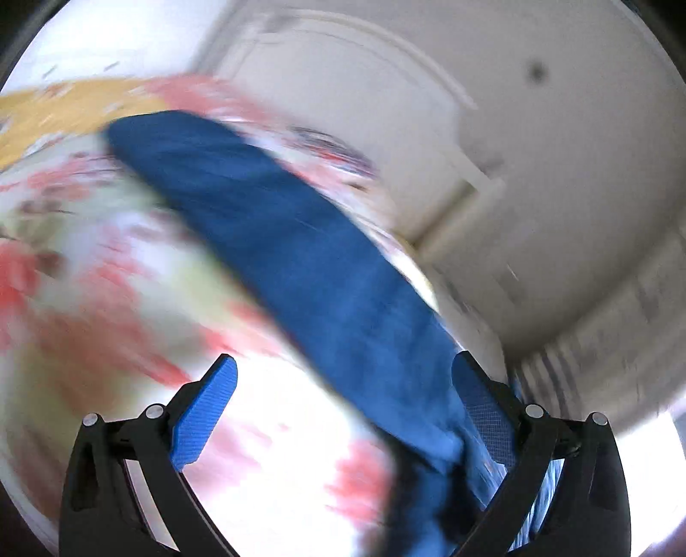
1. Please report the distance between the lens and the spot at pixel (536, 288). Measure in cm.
95.0
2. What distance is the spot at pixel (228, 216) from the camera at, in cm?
18.0
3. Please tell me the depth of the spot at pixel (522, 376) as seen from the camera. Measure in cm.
83.5
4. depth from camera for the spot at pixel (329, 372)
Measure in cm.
17.2
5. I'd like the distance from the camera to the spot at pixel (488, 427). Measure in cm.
6.8
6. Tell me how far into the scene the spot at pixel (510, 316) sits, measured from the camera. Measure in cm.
103.9
